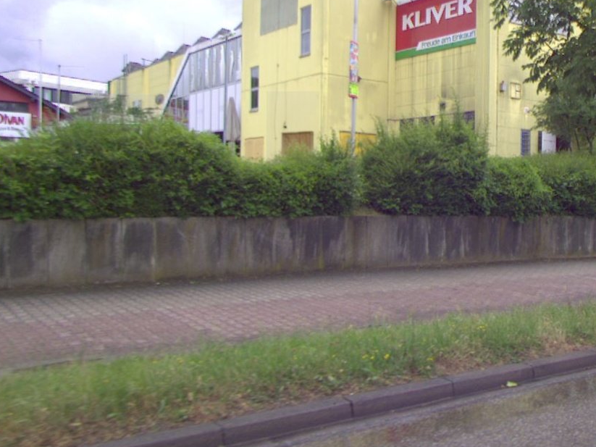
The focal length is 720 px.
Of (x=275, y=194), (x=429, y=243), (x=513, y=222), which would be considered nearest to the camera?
(x=275, y=194)

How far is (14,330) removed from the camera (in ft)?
25.5

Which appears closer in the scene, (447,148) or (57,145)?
(57,145)

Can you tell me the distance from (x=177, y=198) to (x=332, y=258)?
304 centimetres

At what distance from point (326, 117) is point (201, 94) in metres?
14.0

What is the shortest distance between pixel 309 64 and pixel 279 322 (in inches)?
1031

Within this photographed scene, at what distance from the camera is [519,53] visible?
9.93 m

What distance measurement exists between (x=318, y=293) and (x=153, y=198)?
119 inches

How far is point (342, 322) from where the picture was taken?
27.4ft

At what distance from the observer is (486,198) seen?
48.3 feet

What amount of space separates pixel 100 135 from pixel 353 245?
4715 mm

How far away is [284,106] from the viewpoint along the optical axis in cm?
3507

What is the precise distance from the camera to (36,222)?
35.1 feet

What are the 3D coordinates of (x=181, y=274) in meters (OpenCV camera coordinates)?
(-1.76, 0.76, 11.69)

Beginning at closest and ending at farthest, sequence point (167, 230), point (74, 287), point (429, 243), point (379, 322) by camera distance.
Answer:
point (379, 322) < point (74, 287) < point (167, 230) < point (429, 243)

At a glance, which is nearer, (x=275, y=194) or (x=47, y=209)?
(x=47, y=209)

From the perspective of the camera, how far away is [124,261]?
444 inches

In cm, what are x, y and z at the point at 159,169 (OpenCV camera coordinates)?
(-203, -78, 1137)

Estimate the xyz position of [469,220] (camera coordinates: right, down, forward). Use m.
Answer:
(3.62, -0.06, 14.81)

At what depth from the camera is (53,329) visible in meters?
7.86

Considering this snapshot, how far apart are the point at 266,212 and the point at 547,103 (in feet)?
32.8

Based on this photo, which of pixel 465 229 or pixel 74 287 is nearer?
pixel 74 287

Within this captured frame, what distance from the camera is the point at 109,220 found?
440 inches
